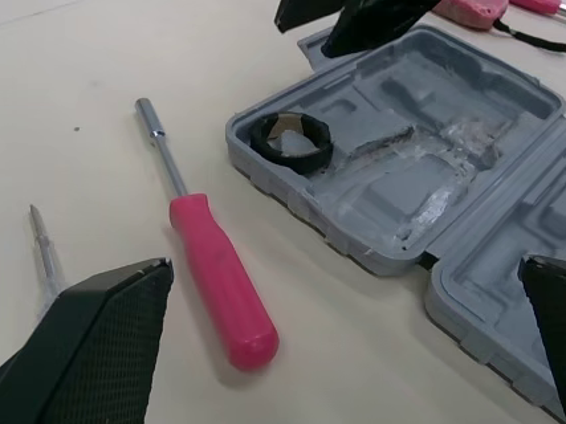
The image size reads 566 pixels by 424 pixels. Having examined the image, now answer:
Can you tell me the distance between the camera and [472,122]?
12.74 inches

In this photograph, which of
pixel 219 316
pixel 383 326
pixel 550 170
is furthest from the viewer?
pixel 550 170

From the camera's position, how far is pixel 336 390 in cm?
20.1

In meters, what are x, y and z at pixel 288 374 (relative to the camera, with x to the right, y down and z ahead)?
(0.002, 0.064, 0.204)

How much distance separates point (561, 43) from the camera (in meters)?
0.429

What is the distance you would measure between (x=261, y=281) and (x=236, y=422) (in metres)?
0.063

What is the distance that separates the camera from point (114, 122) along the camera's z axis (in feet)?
0.970

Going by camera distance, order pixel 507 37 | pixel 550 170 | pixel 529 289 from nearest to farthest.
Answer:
1. pixel 529 289
2. pixel 550 170
3. pixel 507 37

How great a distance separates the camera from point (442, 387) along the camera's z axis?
0.678ft

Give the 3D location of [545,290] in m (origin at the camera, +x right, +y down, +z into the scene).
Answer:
(0.046, 0.014, 0.089)

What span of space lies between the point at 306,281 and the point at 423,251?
0.182ft

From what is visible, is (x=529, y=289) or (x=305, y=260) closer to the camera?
(x=529, y=289)

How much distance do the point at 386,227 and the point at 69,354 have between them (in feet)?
0.671

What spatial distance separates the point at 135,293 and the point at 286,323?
141mm

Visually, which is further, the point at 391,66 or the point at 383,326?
the point at 391,66

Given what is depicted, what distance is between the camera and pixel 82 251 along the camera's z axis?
23.3 centimetres

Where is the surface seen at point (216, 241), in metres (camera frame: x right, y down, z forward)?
(-0.028, 0.013, 0.220)

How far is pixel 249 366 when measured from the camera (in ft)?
0.641

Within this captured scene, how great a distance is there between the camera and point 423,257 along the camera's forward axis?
0.792 ft

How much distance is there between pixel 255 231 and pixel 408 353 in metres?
0.090

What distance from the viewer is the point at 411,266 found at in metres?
0.246

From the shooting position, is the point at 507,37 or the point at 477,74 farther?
the point at 507,37

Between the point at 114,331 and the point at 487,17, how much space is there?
1.437 feet
